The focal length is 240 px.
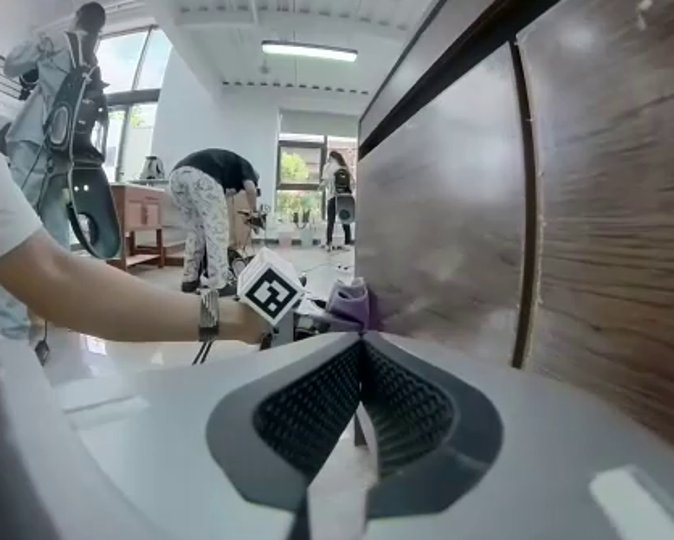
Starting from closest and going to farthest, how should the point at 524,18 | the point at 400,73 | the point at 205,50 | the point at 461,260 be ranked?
1. the point at 524,18
2. the point at 461,260
3. the point at 400,73
4. the point at 205,50

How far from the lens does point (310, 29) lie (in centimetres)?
189.0

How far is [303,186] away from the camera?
14.336 ft

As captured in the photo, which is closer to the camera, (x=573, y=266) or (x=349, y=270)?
(x=573, y=266)

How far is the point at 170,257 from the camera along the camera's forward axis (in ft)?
7.51

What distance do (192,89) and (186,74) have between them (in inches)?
13.74

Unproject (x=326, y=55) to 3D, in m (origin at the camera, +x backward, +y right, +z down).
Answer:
(-2.212, -0.197, -2.553)

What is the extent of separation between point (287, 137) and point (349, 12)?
8.413ft

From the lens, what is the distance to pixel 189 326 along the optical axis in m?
0.31

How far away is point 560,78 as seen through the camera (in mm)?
60

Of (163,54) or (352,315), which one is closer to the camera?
(352,315)

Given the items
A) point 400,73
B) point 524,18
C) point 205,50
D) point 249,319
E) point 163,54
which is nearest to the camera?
point 524,18

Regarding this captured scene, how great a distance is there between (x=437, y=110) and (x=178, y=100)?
208.67 inches

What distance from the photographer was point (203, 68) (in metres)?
2.67

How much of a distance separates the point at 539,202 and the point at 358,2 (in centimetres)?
313.2

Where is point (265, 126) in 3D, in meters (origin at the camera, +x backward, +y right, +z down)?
(-3.832, -1.373, -2.529)

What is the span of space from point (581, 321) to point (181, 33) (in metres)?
3.85

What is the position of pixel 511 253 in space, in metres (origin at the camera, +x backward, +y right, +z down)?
(-0.117, 0.098, -0.005)

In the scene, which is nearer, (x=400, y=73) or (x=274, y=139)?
(x=400, y=73)

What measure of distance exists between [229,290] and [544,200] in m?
1.79

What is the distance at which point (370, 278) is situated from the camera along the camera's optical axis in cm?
41.5

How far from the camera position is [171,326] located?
307 millimetres

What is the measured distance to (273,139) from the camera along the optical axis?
12.888 ft
